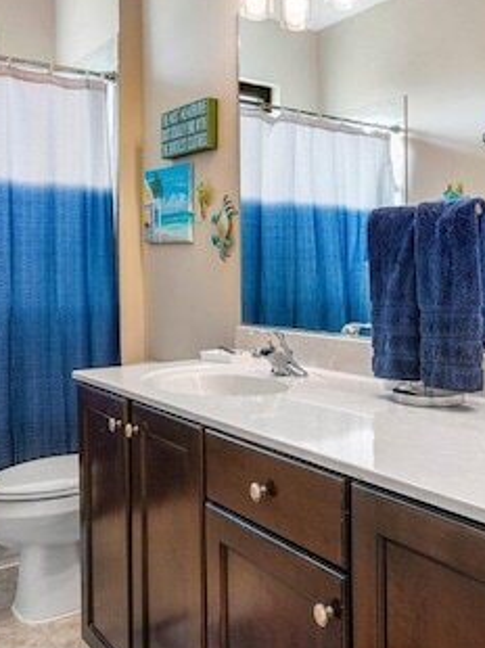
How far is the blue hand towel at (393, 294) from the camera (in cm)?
149.3
